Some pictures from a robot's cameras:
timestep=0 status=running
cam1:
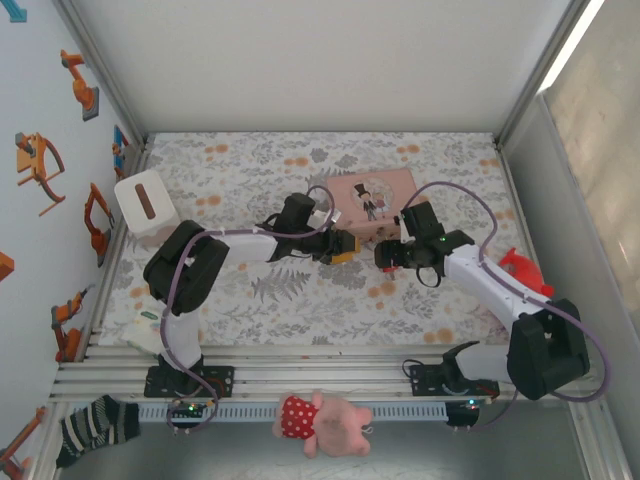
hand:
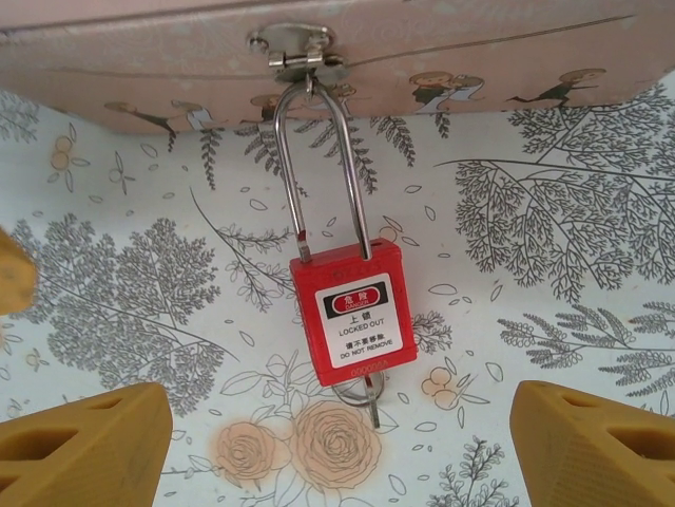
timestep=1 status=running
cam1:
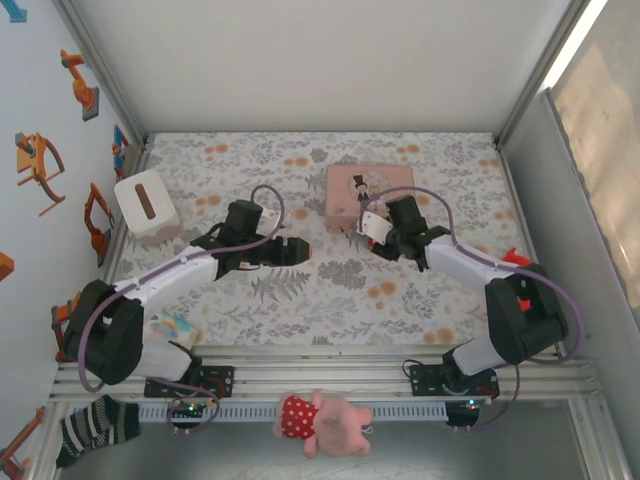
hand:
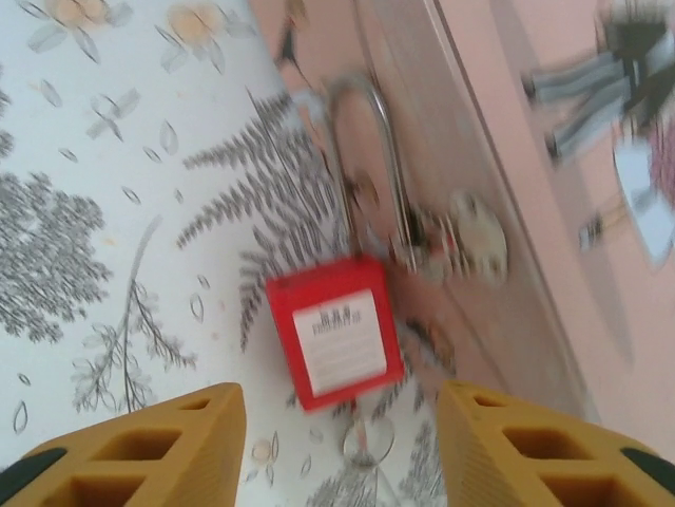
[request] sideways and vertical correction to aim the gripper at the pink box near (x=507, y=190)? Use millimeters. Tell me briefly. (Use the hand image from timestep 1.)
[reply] Shift it 37mm to the right and 44mm up.
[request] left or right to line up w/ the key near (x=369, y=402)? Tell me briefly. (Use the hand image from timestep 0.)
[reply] It's right for the key near (x=369, y=402).
